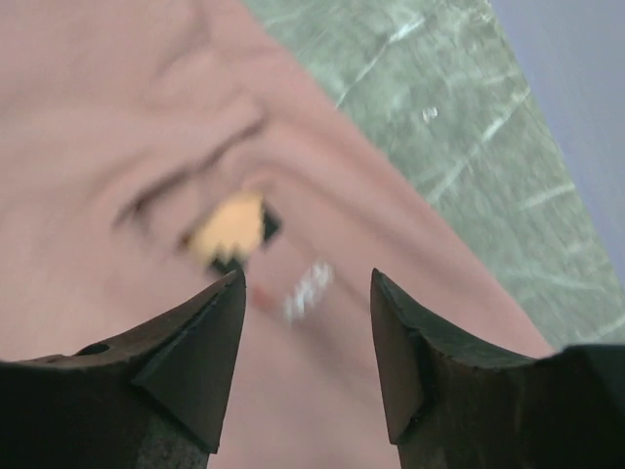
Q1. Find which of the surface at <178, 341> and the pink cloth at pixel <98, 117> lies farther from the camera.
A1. pink cloth at pixel <98, 117>

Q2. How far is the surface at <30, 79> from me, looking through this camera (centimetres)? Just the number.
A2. 18.9

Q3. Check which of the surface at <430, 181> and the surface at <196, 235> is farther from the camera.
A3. surface at <430, 181>

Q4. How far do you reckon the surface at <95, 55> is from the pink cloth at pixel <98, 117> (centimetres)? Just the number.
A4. 3.2

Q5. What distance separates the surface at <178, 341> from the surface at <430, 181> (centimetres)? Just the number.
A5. 23.5

